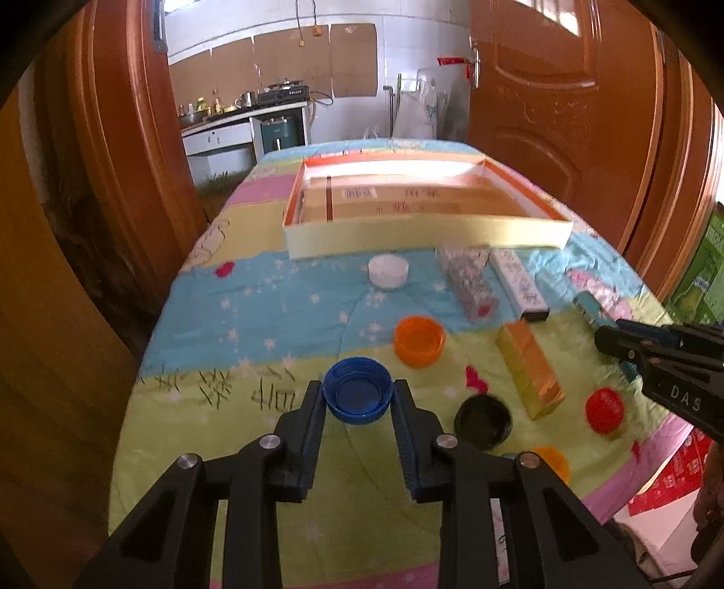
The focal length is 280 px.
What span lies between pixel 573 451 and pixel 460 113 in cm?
181.2

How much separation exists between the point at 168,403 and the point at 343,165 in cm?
38.5

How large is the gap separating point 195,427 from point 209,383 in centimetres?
3.1

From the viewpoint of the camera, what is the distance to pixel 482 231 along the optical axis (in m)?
0.231

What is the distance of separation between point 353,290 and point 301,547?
17.1cm

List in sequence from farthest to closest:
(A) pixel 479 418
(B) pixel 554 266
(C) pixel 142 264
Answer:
(B) pixel 554 266 > (C) pixel 142 264 > (A) pixel 479 418

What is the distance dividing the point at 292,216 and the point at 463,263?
161 mm

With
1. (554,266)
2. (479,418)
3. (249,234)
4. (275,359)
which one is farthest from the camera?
(249,234)

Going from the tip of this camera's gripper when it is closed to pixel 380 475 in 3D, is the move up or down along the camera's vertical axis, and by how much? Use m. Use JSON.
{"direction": "down", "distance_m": 0.041}

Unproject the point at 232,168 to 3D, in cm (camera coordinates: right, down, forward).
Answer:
(-94.3, -110.4, 169.9)

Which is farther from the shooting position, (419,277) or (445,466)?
(419,277)

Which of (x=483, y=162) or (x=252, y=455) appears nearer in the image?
(x=252, y=455)

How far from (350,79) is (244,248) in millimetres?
2106

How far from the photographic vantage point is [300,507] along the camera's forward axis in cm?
10.6

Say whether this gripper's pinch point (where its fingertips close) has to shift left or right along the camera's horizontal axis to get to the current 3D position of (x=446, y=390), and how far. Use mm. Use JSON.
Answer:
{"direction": "right", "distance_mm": 49}

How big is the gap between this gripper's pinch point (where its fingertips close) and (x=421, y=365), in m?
0.047

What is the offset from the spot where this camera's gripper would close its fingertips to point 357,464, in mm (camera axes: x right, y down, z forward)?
(-1, 37, -9)

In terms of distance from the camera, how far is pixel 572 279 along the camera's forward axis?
0.210 m

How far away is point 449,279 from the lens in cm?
20.9

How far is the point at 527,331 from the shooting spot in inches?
5.93

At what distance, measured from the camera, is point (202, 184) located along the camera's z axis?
1.612 meters

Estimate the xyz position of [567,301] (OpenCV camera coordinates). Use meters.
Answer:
(0.179, -0.014, 0.190)

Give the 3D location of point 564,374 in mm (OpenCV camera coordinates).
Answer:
(136, 38, 146)

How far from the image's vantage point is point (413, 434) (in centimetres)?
7.8

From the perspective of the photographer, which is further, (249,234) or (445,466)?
(249,234)

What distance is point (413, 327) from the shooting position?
168 millimetres

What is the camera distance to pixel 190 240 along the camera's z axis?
0.872ft
